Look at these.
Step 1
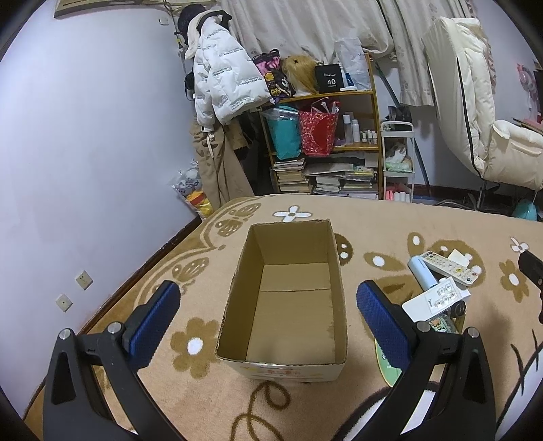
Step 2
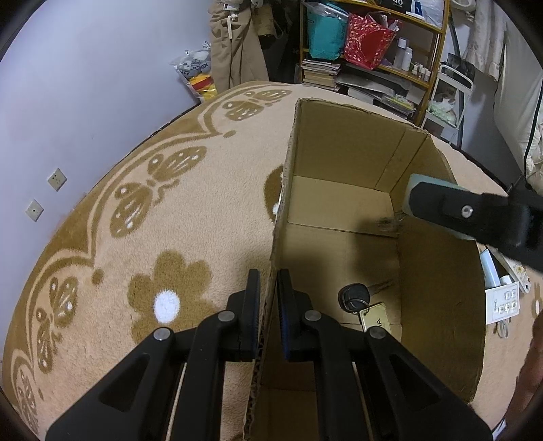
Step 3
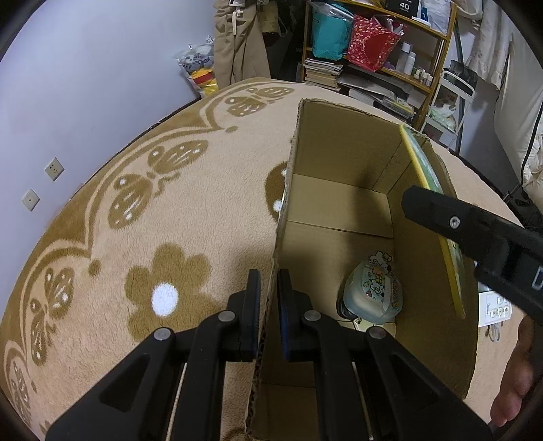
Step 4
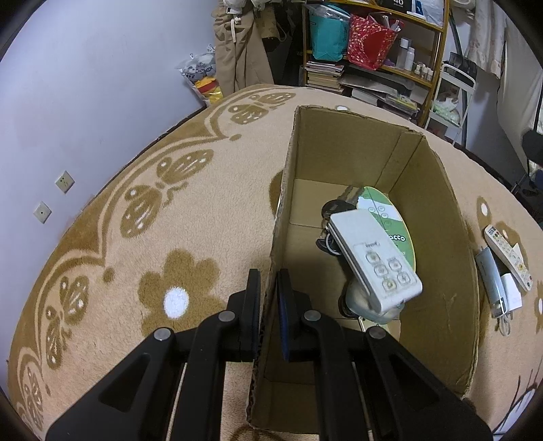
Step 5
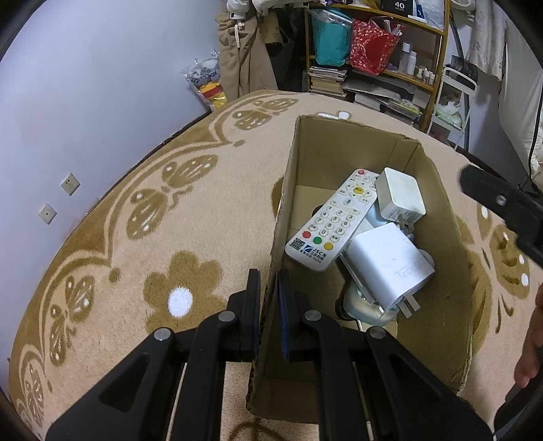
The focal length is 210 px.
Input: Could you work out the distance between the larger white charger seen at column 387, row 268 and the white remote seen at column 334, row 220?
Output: 0.068 meters
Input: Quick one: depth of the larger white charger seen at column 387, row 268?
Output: 0.130 meters
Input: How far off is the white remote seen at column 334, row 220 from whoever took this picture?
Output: 0.183 meters
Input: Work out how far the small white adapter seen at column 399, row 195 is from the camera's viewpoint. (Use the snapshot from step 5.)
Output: 0.166 meters
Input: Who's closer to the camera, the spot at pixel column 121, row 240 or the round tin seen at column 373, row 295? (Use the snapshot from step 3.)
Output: the round tin seen at column 373, row 295
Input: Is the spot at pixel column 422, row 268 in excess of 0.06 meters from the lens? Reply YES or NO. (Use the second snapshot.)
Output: YES
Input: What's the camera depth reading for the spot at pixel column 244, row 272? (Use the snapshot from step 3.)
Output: 0.198 meters
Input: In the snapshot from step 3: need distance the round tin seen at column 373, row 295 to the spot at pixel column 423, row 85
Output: 1.081 meters
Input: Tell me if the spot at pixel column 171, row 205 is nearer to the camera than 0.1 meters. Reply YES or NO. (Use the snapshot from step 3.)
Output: NO
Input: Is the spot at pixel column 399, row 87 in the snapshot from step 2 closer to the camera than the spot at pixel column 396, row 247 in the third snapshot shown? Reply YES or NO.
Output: NO
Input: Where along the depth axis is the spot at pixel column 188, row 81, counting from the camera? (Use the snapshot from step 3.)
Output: 0.955 meters
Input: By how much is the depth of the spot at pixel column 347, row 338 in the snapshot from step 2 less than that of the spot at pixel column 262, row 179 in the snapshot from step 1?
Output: 1.357 meters
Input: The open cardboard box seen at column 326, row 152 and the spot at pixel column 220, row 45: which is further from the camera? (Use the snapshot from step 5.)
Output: the spot at pixel column 220, row 45
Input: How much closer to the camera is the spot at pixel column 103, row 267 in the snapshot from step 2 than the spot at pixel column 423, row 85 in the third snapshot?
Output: 0.426 meters
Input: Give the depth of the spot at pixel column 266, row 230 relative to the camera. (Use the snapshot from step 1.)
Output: 0.380 meters
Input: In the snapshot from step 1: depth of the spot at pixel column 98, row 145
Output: 0.826 meters
